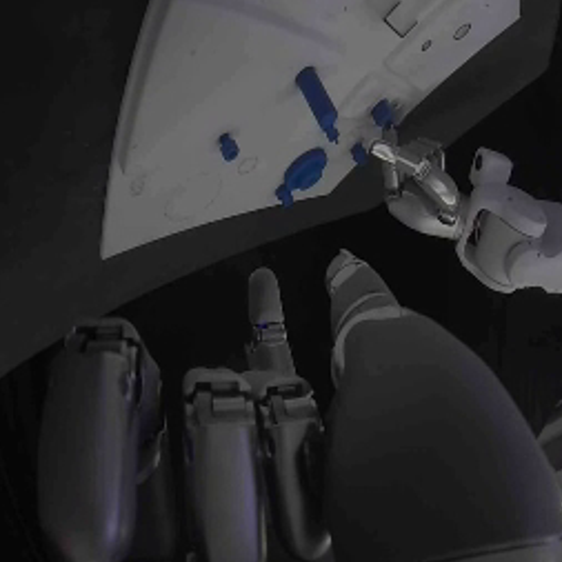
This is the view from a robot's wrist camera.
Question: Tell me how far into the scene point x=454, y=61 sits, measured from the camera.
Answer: The distance from the camera to point x=454, y=61 is 10.7 inches.

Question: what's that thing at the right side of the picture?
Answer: it's a white and silver robotic hand and arm reaching toward the board.

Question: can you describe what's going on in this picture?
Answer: a dim view past a robot hand's grey fingers shows another robotic hand reaching to some blue parts on a pale board.

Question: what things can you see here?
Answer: there's a pale board, several blue parts, a robot hand up close and another robotic hand on the right.

